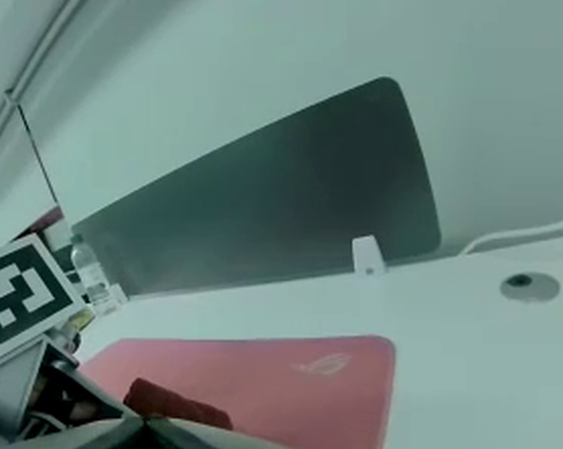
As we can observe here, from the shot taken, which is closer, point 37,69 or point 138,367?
point 138,367

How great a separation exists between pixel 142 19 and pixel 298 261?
779 mm

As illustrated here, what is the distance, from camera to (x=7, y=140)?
1.11 m

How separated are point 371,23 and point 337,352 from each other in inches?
24.16

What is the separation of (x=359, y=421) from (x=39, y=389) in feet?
0.73

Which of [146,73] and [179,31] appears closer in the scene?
[179,31]

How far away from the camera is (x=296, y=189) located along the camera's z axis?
1.576 feet

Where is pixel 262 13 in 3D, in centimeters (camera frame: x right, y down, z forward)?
(-0.9, -47.5, 65.4)

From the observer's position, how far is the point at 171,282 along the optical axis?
0.63 meters

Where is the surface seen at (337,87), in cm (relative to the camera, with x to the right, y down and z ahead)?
(12.7, -28.1, 66.1)

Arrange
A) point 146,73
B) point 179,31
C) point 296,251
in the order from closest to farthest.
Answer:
point 296,251 → point 179,31 → point 146,73

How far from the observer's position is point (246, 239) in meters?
0.53

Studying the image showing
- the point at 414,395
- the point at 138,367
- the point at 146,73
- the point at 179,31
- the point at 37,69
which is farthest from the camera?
the point at 37,69

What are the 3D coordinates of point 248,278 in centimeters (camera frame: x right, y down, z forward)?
(-5.7, 9.7, 56.1)

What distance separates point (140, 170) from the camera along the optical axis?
892 mm

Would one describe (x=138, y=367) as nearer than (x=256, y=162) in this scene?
Yes

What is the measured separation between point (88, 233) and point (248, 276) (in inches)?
17.35

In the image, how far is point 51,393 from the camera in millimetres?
117

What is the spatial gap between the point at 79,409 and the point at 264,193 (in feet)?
1.35

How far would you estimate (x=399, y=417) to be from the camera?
213 mm

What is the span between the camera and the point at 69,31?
80.8 cm

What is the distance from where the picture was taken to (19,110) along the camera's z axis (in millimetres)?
1014

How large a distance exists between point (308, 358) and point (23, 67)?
4.810ft
